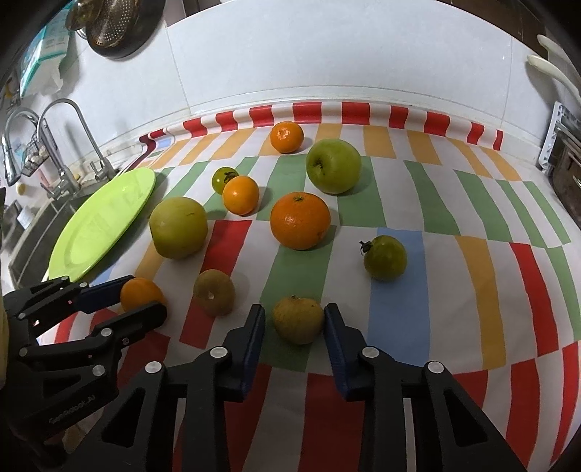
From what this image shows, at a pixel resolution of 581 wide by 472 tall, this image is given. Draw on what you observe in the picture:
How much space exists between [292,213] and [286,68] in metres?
0.286

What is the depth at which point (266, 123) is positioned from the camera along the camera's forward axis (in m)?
0.328

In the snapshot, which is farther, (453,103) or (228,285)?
(453,103)

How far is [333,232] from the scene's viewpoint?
0.168 m

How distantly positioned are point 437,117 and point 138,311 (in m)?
0.423

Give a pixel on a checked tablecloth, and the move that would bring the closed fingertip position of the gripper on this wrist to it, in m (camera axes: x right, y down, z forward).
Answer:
[453, 225], offset (0.138, -0.057, 0.028)

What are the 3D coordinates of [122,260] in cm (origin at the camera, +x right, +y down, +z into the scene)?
(-17.6, 1.1, 18.1)

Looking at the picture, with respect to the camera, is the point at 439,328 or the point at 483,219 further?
the point at 483,219

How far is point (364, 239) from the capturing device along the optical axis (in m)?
0.160

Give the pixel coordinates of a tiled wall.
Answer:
[326, 50]

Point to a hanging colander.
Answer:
[108, 25]

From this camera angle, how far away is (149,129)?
36.7 centimetres

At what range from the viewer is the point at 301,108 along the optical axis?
0.293m

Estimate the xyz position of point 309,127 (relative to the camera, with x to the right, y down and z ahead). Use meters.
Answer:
(0.025, -0.186, 0.305)

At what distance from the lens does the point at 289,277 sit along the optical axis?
0.486 feet

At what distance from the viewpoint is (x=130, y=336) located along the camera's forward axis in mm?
97

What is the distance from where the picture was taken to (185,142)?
357 mm

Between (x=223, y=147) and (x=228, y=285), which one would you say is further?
(x=223, y=147)

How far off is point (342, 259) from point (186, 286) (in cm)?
11.6

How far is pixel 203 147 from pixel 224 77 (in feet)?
0.439
